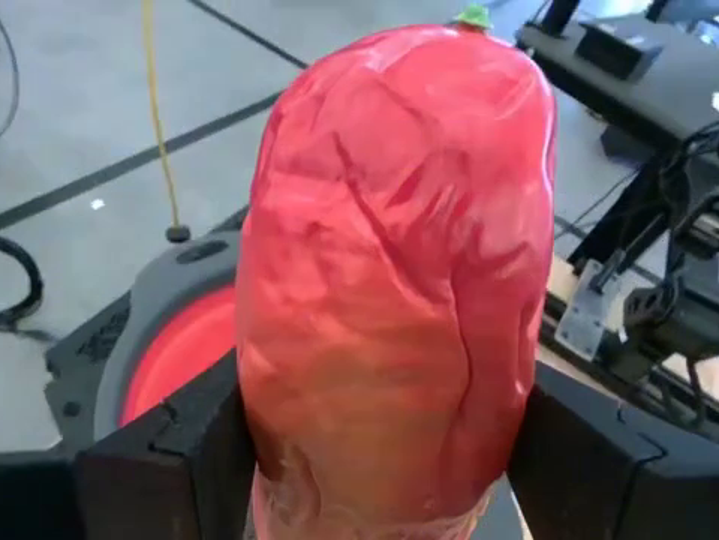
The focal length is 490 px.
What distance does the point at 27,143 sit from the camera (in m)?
1.816

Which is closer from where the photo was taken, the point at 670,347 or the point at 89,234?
the point at 670,347

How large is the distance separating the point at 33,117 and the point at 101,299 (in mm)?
1017

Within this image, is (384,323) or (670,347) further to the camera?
(670,347)

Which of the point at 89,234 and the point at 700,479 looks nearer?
the point at 700,479

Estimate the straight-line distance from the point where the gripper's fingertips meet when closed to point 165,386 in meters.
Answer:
0.181

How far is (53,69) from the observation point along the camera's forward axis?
2177 mm

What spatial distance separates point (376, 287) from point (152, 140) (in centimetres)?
222.9

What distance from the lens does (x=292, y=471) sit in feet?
0.265

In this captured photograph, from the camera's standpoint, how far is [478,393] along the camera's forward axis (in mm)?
78

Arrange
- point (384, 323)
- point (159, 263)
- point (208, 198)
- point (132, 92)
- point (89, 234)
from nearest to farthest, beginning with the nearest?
point (384, 323) → point (159, 263) → point (89, 234) → point (208, 198) → point (132, 92)

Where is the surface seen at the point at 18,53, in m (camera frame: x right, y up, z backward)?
(-1.610, 1.023, -2.181)

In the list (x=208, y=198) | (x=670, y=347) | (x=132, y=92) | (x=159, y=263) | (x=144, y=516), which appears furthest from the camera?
(x=132, y=92)

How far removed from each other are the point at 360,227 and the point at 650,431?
4.9 centimetres

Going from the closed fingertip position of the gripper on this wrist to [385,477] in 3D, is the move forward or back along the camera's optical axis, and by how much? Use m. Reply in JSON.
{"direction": "back", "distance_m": 0.029}

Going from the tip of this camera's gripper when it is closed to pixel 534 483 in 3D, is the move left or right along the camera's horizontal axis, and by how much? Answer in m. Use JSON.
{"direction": "right", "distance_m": 0.027}

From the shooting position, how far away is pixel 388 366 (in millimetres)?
73

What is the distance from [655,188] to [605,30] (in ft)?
1.043

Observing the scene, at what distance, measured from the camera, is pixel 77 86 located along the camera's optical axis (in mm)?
2147

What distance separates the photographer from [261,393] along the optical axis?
0.257 feet

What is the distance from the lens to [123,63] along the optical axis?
2374mm

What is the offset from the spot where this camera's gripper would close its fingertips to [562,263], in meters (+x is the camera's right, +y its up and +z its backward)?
(0.298, 0.030, -0.631)

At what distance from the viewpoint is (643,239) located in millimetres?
721

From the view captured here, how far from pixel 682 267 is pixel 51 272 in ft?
5.312

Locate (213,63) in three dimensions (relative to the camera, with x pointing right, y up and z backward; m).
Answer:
(-0.807, 1.134, -2.623)

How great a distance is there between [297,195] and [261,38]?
3.276 m

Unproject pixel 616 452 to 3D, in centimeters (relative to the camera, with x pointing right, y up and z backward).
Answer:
(3.3, -2.3, -6.4)
